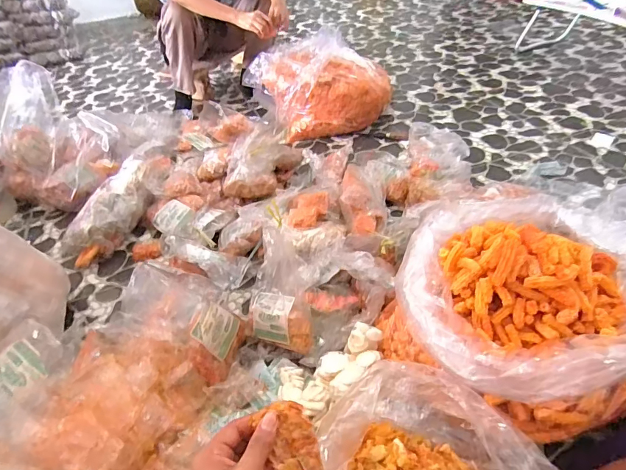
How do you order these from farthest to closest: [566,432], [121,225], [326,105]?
[326,105]
[121,225]
[566,432]

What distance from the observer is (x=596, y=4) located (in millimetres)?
1441

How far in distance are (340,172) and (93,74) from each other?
1695 mm

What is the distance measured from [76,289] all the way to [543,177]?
49.94 inches

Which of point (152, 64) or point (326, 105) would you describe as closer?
point (326, 105)

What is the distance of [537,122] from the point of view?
4.520 feet

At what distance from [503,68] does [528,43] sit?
0.316m

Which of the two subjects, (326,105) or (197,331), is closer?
(197,331)

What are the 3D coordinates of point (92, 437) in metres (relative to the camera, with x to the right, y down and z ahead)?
(-0.309, 0.283, 0.581)

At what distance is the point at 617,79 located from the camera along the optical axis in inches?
60.82

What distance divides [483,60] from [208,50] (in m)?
1.178

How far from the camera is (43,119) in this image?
1.379 metres

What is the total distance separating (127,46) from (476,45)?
1932mm

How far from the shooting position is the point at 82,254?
1.038 meters

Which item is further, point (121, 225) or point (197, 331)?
point (121, 225)

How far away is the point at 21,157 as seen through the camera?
1.258 meters

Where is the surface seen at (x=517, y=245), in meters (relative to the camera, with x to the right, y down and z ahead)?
(0.280, 0.015, 0.568)

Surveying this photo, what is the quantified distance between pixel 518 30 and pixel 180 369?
83.07 inches

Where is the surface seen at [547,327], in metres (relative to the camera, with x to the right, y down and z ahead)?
(0.317, 0.125, 0.561)

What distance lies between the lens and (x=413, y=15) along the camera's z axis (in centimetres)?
232.3

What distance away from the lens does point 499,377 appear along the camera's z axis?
495 mm

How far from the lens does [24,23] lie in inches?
82.77

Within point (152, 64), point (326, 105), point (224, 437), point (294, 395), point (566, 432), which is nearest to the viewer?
point (224, 437)
